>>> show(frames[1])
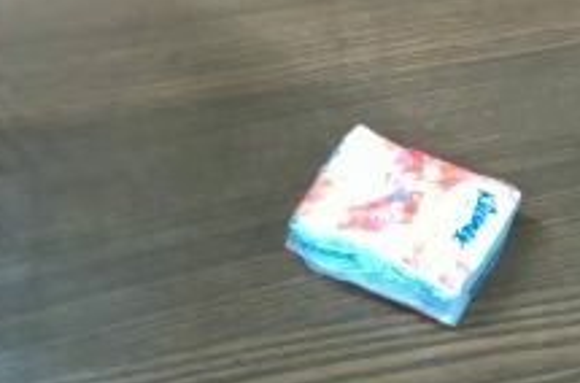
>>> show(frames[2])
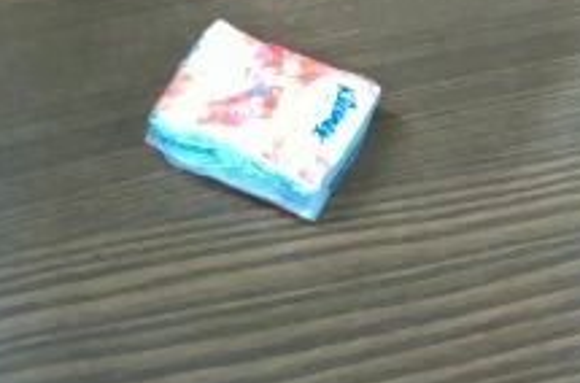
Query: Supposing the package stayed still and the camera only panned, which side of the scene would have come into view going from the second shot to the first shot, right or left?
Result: Left.
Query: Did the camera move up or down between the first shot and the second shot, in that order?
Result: Down.
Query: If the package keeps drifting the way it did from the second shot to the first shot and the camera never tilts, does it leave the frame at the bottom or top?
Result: Bottom.
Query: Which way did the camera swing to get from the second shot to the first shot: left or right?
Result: Left.
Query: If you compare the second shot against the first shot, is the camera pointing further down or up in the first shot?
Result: Up.
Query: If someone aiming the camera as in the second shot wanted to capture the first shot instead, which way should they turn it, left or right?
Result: Left.
